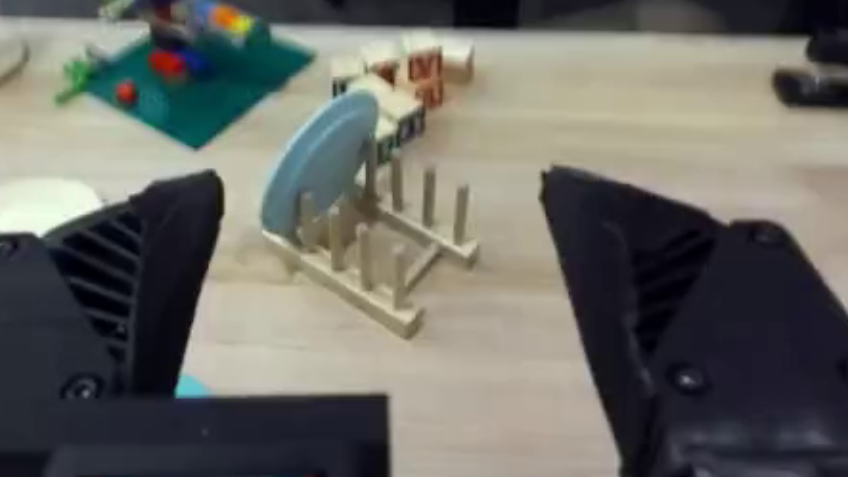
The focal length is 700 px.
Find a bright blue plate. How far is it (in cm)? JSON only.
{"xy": [320, 161], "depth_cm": 43.2}
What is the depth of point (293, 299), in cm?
46.0
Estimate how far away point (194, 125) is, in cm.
58.9
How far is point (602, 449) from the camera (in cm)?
38.4
